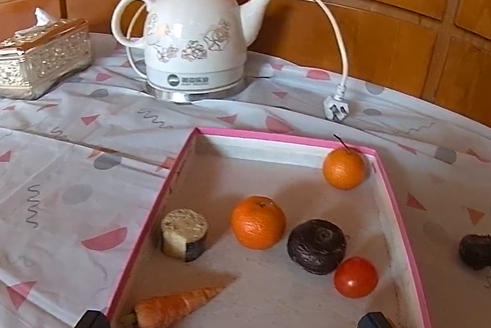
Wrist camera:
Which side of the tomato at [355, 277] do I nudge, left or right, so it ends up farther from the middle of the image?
Left
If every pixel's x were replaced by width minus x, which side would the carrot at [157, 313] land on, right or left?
Right
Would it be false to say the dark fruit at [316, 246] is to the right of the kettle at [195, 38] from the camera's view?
No
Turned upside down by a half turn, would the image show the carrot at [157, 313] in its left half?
No
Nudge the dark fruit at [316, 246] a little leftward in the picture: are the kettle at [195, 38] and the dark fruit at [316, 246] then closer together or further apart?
Closer together
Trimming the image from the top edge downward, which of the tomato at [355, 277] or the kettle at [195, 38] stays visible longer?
The tomato
